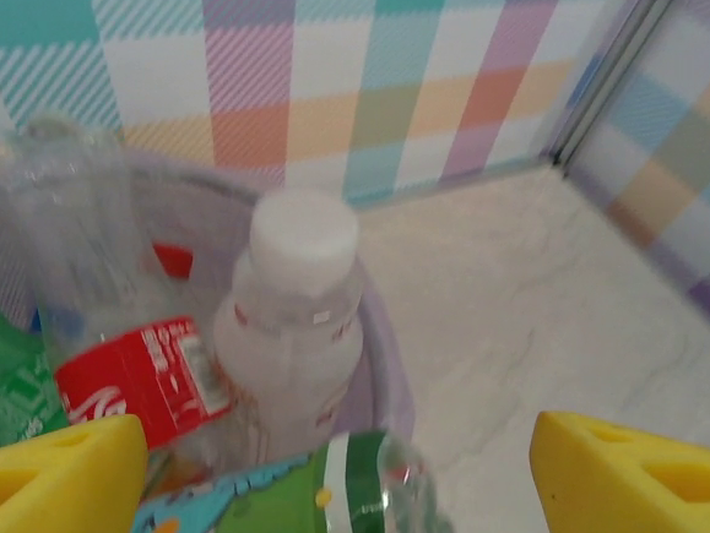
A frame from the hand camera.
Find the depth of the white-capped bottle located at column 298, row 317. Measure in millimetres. 182
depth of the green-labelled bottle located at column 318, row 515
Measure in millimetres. 110
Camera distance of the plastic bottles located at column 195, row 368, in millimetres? 198
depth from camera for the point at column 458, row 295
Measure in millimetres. 607
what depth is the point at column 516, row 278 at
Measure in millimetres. 641
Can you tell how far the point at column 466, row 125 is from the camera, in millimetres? 696
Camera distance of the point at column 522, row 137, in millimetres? 787
